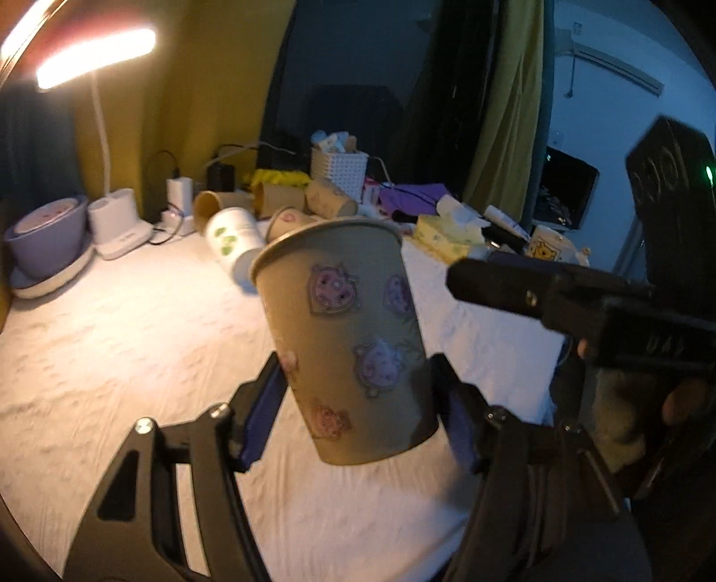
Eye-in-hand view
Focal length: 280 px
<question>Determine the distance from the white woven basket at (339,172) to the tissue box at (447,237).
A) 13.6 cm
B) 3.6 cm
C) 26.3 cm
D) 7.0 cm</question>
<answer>C</answer>
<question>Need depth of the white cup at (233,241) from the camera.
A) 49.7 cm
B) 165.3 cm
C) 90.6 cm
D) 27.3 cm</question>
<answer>D</answer>
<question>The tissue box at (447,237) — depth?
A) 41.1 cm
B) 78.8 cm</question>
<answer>A</answer>
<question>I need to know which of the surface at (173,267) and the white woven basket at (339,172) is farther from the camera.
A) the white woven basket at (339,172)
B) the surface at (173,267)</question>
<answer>A</answer>
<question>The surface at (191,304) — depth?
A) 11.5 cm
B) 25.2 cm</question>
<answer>B</answer>
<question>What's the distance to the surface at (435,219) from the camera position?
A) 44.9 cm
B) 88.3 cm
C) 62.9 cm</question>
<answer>A</answer>
